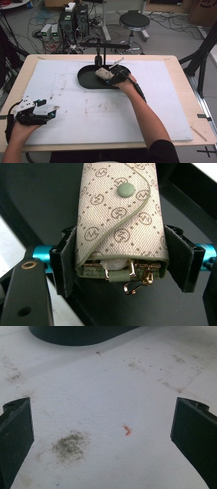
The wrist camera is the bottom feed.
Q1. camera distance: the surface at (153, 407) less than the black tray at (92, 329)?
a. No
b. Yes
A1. b

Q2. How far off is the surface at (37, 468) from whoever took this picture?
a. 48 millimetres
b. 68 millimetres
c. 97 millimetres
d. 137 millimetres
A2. d

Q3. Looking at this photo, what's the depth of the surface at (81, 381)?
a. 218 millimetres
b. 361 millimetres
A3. a

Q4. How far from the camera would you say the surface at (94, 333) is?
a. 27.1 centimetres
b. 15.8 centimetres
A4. a

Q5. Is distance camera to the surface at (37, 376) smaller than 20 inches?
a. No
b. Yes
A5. b

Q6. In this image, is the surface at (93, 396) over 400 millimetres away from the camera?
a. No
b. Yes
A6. a

